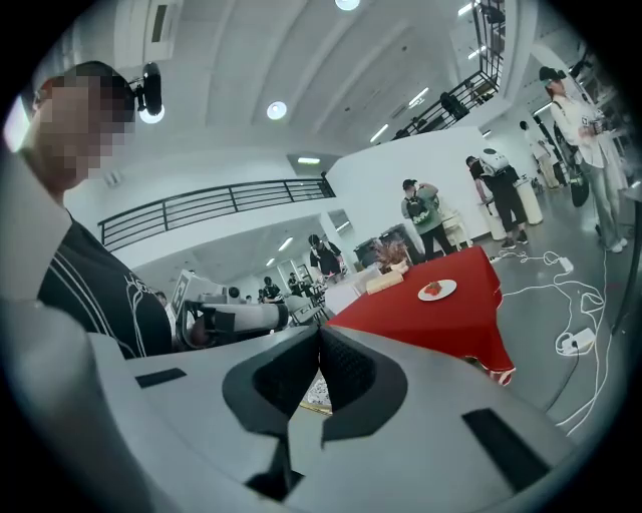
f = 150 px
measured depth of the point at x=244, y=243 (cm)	395
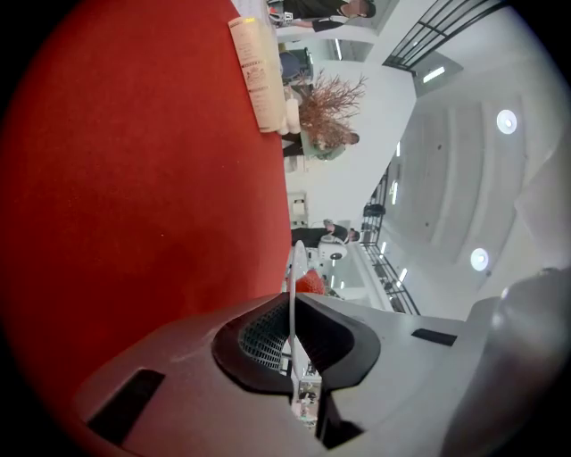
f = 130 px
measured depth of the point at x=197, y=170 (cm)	10
